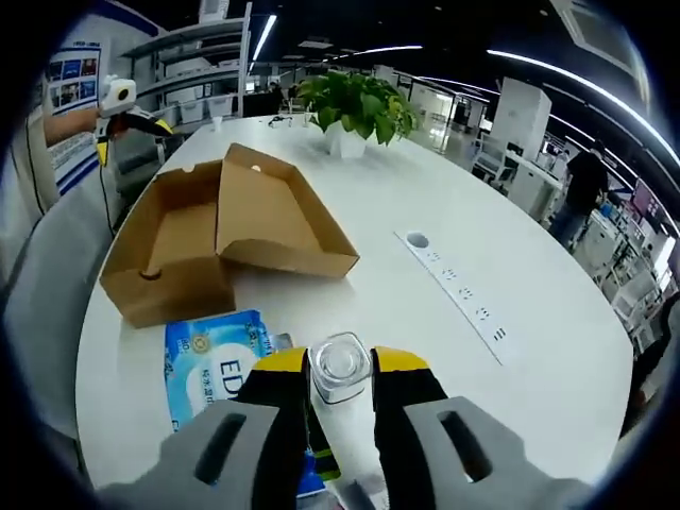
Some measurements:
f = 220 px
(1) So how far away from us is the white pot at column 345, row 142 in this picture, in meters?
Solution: 0.646 meters, roughly.
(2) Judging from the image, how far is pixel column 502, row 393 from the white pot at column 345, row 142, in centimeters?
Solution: ~71.8 centimeters
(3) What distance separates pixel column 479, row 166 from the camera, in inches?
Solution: Roughly 101.9 inches from the viewpoint.
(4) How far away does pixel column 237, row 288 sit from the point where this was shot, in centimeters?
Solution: Looks like 26.4 centimeters.
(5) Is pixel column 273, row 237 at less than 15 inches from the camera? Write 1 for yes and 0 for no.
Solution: 1
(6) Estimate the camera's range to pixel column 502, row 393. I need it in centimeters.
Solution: Looks like 17.5 centimeters.
